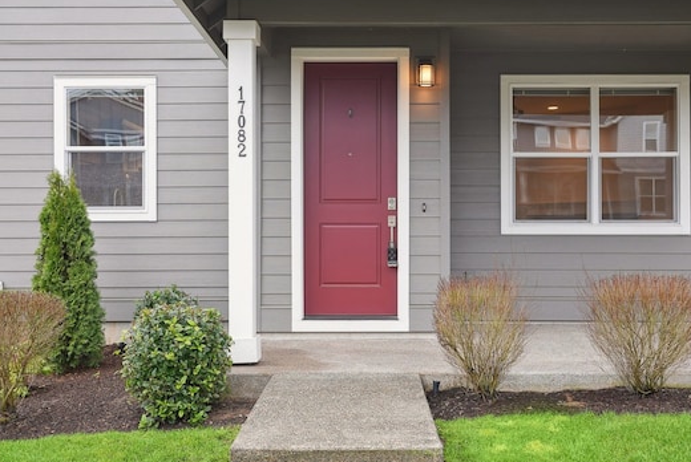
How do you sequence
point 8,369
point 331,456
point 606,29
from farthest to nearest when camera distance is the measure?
point 606,29 → point 8,369 → point 331,456

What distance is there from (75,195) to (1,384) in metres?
1.62

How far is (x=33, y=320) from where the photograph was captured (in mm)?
3816

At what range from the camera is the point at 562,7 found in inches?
174

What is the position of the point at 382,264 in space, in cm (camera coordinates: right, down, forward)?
(32, 29, 559)

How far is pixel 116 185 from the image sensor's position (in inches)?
234

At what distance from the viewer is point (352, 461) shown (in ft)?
9.68

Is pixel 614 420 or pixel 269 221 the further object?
pixel 269 221

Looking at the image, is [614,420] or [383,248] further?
[383,248]

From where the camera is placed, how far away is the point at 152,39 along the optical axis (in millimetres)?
5872

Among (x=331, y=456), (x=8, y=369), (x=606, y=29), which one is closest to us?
(x=331, y=456)

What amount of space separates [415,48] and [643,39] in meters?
2.05

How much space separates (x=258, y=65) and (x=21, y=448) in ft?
11.3

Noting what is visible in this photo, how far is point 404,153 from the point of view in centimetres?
543

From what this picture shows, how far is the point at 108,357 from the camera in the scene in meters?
5.19

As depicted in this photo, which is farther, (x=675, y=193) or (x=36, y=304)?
(x=675, y=193)

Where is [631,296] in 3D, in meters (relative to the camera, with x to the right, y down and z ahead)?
(1.68, 0.39, 3.74)

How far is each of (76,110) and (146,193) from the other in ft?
3.32

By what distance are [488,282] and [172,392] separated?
195 cm

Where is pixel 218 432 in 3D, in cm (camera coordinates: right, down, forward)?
(-68, 108, 351)

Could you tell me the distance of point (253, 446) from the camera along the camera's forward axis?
9.79 feet

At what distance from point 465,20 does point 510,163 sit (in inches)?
74.6

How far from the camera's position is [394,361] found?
4.53 metres
